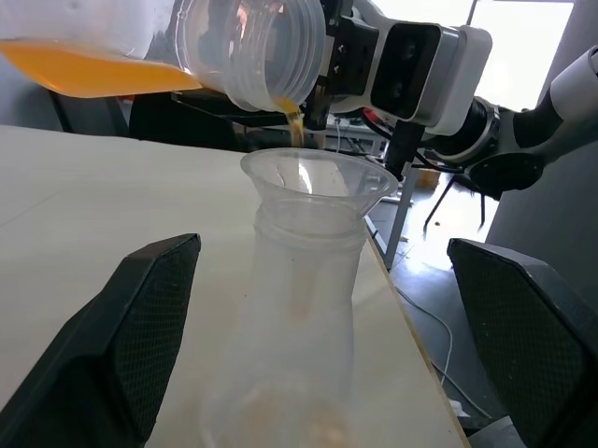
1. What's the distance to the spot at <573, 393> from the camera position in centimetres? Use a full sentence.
The distance from the camera to the spot at <573, 393> comes out to 6.0 cm.
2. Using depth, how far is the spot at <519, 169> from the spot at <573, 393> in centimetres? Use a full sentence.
The straight-line distance between the spot at <519, 169> and the spot at <573, 393> is 28.2 cm.
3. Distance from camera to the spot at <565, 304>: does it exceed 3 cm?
yes
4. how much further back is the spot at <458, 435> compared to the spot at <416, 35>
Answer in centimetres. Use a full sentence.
The spot at <458, 435> is farther from the camera than the spot at <416, 35> by 5.4 cm.
